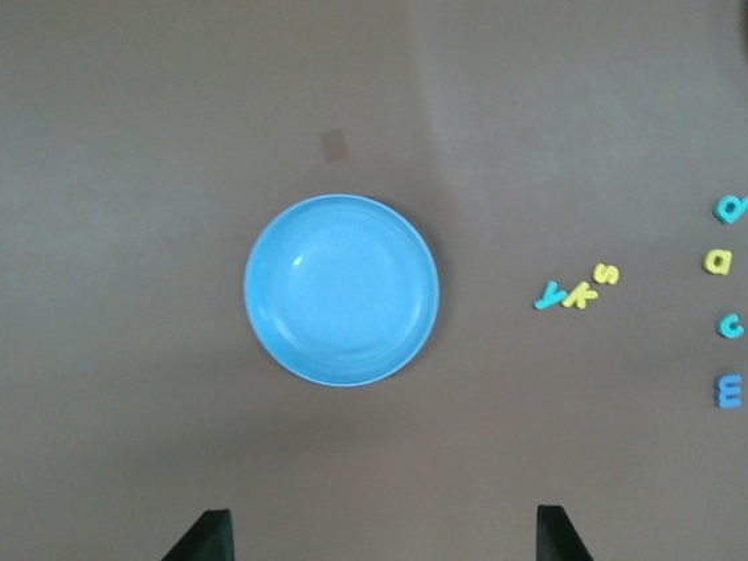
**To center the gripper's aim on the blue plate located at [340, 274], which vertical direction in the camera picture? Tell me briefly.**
The answer is up.

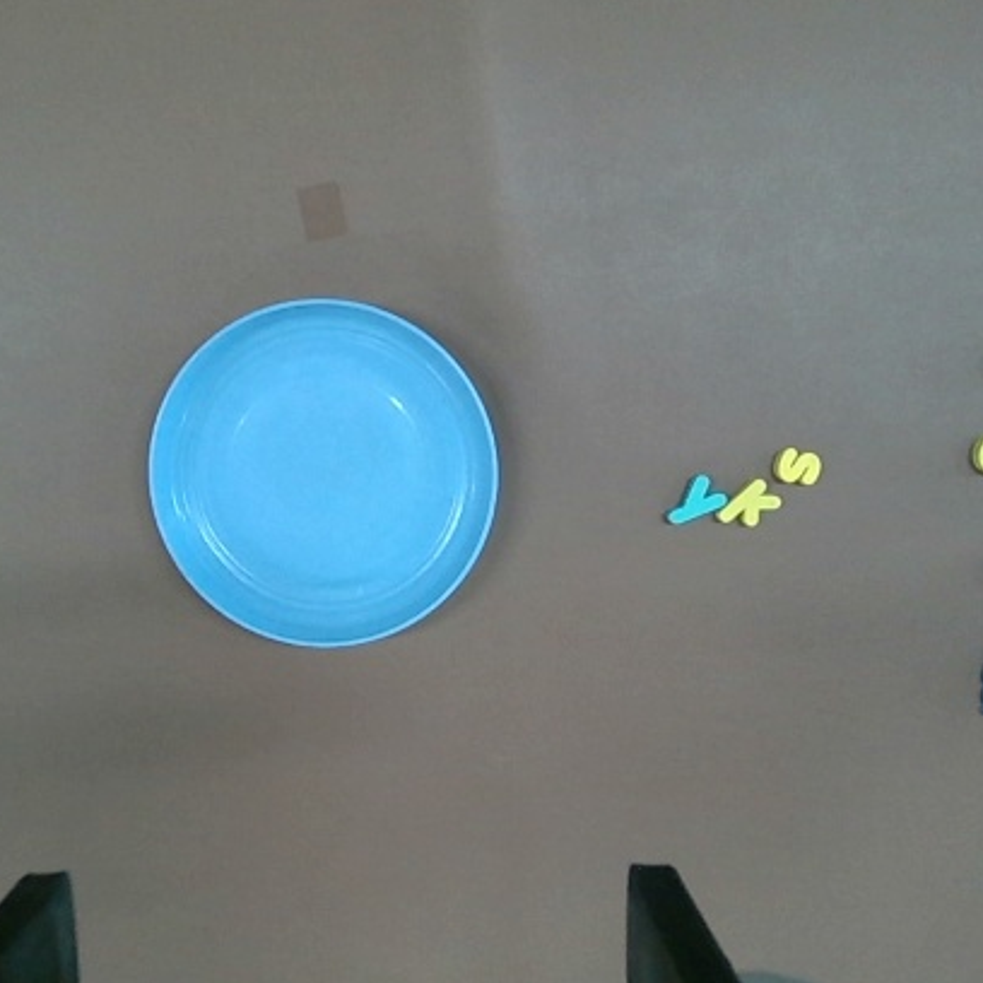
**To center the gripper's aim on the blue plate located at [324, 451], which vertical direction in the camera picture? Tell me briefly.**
The answer is up.

